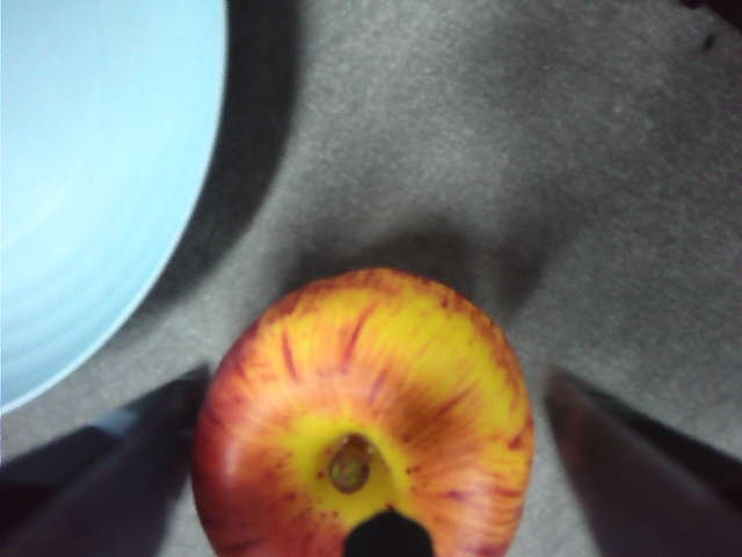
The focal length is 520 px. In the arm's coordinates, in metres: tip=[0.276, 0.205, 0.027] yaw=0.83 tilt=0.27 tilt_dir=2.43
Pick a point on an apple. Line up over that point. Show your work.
Apple: pixel (372, 395)
Spot straight below the gripper: (379, 377)
Error right in the picture: about -0.002 m
Error up in the picture: about 0.011 m, ignoring height (the point only appears below the landing spot because of the viewpoint)
Picture right, in the arm's axes = (cos(yaw), sin(yaw)) = (cos(0.83), sin(0.83)) = (0.675, 0.738)
Picture up, in the arm's axes = (-sin(yaw), cos(yaw)) = (-0.738, 0.675)
Move = error right * picture right + error up * picture up = -0.002 * (0.675, 0.738) + 0.011 * (-0.738, 0.675) = (-0.009, 0.006) m
Goal = tip + move = (0.276, 0.205) + (-0.009, 0.006) = (0.267, 0.211) m
Distance to move = sqrt((-0.009)^2 + 0.006^2) = 0.011 m
Lined up before moving (within 0.02 m)? 0.011 < 0.02, so yes
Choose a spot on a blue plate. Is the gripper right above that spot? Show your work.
Blue plate: pixel (111, 84)
Spot straight below the gripper: (379, 377)
Error right in the picture: about -0.072 m
Error up in the picture: about 0.076 m
Picture right, in the arm's axes = (cos(yaw), sin(yaw)) = (cos(0.83), sin(0.83)) = (0.675, 0.738)
Picture up, in the arm's axes = (-sin(yaw), cos(yaw)) = (-0.738, 0.675)
Move = error right * picture right + error up * picture up = -0.072 * (0.675, 0.738) + 0.076 * (-0.738, 0.675) = (-0.105, -0.002) m
Goal = tip + move = (0.276, 0.205) + (-0.105, -0.002) = (0.171, 0.203) m
Distance to move = sqrt((-0.105)^2 + (-0.002)^2) = 0.105 m
Lined up (within 0.02 m)? 0.105 >= 0.02, so no
